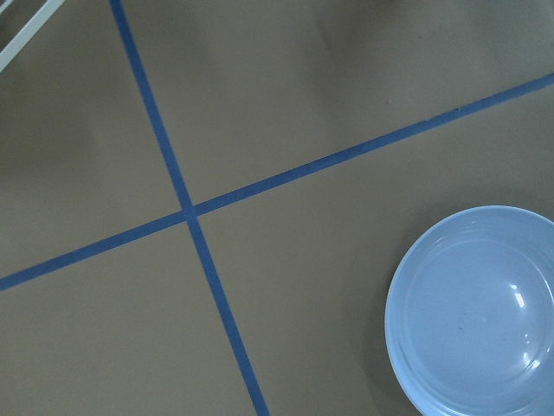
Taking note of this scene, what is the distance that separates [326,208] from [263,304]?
103 millimetres

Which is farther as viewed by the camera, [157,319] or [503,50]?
[503,50]

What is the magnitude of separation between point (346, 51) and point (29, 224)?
0.321 meters

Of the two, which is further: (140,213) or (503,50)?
(503,50)

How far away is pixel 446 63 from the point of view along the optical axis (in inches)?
15.04

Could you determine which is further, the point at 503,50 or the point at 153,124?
the point at 503,50

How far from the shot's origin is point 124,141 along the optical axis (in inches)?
13.96

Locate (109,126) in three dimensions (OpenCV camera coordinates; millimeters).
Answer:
(-148, -74, 354)

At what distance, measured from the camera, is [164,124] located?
358mm

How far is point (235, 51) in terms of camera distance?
36.8 centimetres

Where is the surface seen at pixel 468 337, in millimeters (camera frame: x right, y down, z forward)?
(172, 115, 360)

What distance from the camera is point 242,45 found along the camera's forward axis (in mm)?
369

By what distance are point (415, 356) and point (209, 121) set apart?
0.276m

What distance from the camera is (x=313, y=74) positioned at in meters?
0.372

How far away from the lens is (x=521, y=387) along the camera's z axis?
35.7 centimetres

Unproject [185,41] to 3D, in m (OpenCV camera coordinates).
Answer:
(-0.083, -0.153, 0.365)

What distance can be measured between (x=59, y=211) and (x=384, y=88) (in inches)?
12.27

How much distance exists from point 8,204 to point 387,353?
35.6cm

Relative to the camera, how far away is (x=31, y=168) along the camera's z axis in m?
0.347

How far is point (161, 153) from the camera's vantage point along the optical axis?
0.356 metres

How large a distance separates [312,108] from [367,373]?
244 millimetres
